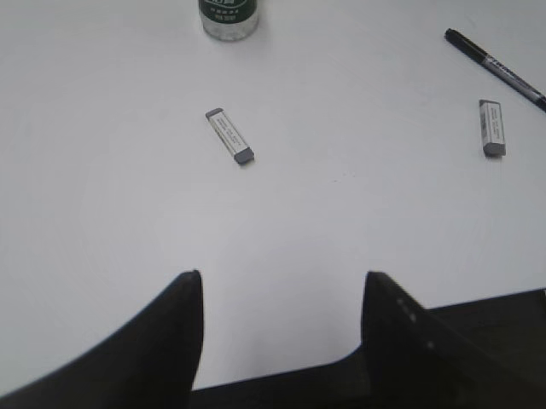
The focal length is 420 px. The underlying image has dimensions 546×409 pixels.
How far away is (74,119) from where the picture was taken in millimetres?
379

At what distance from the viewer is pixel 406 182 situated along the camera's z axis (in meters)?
0.366

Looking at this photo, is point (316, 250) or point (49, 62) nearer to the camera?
point (316, 250)

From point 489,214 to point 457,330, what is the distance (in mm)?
104

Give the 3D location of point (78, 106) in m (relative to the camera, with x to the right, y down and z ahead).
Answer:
(-0.178, -0.076, 0.386)

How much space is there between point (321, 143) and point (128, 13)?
0.247 meters

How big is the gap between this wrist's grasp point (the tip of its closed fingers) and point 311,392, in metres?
0.203

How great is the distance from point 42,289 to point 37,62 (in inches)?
8.79

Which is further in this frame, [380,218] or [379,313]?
[380,218]

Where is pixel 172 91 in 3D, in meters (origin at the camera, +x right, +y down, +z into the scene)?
(-0.095, -0.093, 0.398)

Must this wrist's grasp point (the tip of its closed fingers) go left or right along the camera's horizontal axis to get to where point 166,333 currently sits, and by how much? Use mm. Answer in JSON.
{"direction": "left", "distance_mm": 24}

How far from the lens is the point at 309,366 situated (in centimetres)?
29.8

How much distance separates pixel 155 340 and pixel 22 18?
1.526 feet

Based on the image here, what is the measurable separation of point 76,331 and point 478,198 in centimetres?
33.4

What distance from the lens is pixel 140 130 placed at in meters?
0.377

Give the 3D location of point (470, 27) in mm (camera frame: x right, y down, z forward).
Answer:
(210, -172, 450)

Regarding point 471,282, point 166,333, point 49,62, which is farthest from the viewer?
point 49,62

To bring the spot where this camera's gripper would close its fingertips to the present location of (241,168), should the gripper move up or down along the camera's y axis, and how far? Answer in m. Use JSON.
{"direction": "up", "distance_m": 0.050}

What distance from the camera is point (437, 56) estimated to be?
16.94 inches

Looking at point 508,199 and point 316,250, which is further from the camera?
point 508,199

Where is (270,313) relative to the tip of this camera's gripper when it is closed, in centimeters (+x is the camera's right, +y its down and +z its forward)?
(-0.4, 6.0, 19.2)

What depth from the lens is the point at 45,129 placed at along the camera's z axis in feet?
1.224

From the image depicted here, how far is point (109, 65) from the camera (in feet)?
1.339

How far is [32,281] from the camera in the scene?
0.315m

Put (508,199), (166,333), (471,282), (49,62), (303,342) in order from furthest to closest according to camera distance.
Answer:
(49,62) > (508,199) > (471,282) > (303,342) > (166,333)

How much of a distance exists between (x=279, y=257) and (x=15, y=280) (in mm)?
198

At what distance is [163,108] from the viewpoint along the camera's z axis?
38.9cm
